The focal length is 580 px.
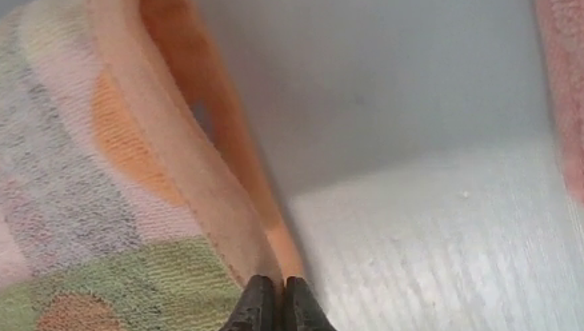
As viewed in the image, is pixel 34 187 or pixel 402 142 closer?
pixel 402 142

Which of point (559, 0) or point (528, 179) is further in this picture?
point (528, 179)

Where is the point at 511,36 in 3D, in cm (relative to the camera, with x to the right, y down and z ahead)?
(5.1, -2.9, 13.6)

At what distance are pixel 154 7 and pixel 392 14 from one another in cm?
6.1

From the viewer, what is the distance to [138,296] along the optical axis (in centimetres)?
17.4

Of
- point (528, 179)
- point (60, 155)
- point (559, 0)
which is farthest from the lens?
point (60, 155)

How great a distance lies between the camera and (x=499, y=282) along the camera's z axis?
0.161m

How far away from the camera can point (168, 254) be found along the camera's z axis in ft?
0.543

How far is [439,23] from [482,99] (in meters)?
0.021

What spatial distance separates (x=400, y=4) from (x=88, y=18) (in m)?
0.075

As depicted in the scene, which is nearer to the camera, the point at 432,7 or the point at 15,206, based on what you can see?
the point at 432,7

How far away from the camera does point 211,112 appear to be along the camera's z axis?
0.530 feet

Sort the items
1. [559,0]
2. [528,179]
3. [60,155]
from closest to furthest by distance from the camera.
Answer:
[559,0]
[528,179]
[60,155]

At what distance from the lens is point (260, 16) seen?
15.6 centimetres

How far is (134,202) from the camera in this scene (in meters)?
0.165

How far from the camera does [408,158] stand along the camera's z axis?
0.513 ft

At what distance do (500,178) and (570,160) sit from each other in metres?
0.017

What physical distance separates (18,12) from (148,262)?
0.253 ft

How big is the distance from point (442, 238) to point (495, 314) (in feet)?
0.094

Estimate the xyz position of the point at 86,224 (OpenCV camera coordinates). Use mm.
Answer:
(-64, 19, 176)

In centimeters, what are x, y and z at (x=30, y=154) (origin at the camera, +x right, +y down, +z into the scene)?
(-7.9, -0.3, 17.4)

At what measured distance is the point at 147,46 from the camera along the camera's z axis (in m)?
0.138

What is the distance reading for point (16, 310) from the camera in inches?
7.98
